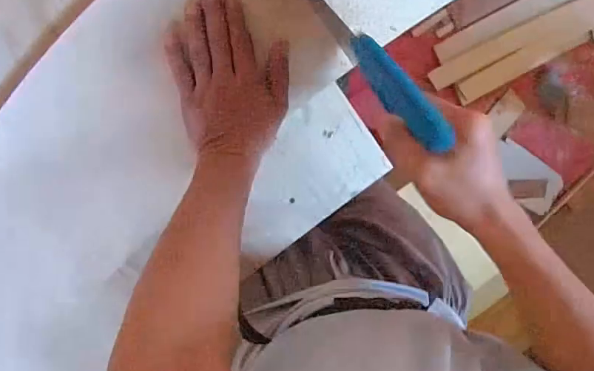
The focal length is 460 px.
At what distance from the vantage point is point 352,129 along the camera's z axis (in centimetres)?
56.1

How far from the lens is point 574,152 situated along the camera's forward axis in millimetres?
1545

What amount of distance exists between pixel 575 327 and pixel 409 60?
1.096m

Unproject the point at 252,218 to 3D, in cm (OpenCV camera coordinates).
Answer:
(-5.8, 4.3, 59.8)

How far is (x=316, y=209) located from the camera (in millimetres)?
604

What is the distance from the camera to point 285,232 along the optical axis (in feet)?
2.003

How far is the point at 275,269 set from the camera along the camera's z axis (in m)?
0.618

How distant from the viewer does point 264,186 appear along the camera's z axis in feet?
1.908

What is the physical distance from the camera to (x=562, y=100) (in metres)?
1.456

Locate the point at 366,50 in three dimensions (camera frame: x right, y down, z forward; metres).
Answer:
(0.055, -0.114, 0.370)

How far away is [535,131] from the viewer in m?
1.511

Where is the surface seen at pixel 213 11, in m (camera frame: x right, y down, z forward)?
(-0.094, -0.183, 0.452)

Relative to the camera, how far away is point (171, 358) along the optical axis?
0.282 metres
